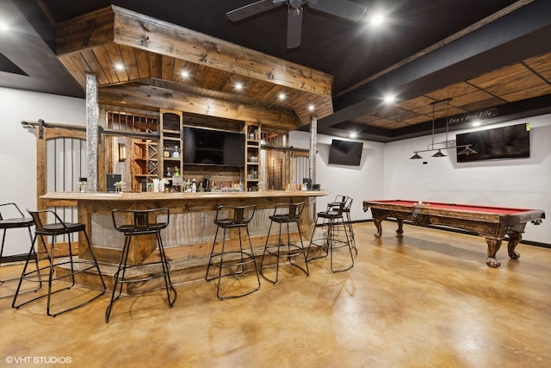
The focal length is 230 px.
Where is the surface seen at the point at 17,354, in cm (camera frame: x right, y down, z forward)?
(-198, 131, 178)

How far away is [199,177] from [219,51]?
2752mm

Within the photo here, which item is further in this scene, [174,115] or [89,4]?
[174,115]

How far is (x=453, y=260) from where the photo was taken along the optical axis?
404 centimetres

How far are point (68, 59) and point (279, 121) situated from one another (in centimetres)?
382

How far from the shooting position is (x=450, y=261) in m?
3.99

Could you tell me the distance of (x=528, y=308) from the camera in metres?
2.46

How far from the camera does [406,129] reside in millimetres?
7023

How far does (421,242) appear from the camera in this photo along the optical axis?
17.3 ft

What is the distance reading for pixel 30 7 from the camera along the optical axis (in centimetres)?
218

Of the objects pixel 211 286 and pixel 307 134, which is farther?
pixel 307 134

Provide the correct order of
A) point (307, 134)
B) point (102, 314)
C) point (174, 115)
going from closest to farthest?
point (102, 314)
point (174, 115)
point (307, 134)

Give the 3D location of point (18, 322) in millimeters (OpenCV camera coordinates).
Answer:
(-2405, 1297, 2180)

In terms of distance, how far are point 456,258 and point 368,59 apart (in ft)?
12.2

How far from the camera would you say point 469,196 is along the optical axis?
20.0 feet

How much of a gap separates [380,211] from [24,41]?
6344 mm

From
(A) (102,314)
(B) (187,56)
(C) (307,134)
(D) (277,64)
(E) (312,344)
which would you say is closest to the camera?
(E) (312,344)

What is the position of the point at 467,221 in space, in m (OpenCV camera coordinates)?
(3.21, 0.63, 3.89)

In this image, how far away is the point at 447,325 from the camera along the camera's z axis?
2.18 metres

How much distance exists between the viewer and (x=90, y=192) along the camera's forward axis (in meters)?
2.77

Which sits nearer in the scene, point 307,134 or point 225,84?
point 225,84

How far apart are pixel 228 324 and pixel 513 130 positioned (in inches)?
278

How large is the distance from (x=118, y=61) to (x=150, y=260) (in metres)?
2.47
